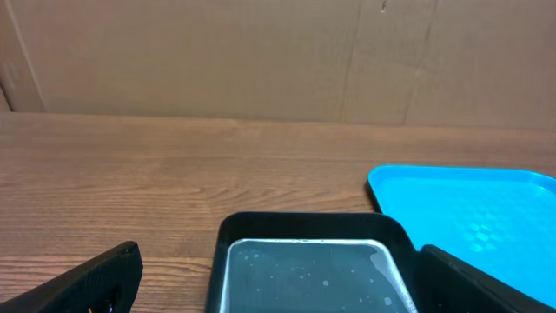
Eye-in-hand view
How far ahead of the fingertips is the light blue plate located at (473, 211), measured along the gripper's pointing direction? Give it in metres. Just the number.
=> 0.234
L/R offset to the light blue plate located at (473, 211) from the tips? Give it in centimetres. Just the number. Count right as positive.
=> 26.1
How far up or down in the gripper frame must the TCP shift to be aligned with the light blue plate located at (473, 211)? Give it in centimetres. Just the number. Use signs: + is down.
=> 15.8
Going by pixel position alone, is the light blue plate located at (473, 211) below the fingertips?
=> no
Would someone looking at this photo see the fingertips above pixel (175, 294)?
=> yes
